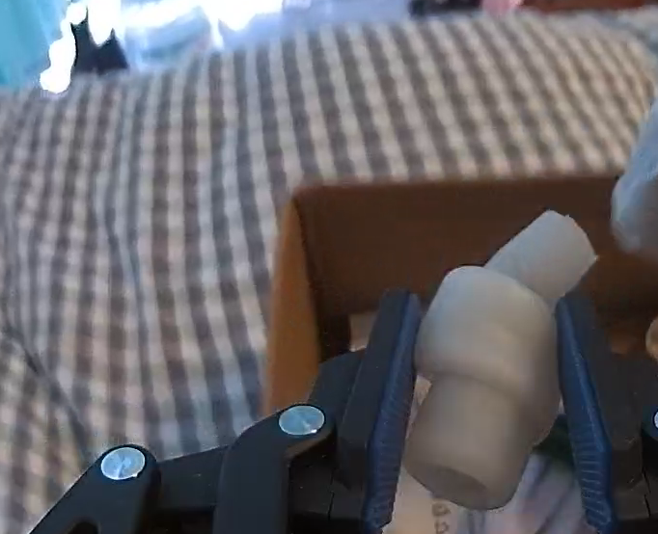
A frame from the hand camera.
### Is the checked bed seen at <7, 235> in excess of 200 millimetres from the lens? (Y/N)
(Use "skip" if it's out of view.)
Y

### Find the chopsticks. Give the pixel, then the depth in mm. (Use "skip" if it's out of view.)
skip

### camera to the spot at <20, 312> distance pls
approximately 308 millimetres

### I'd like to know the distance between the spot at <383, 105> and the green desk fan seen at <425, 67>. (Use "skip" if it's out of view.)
skip

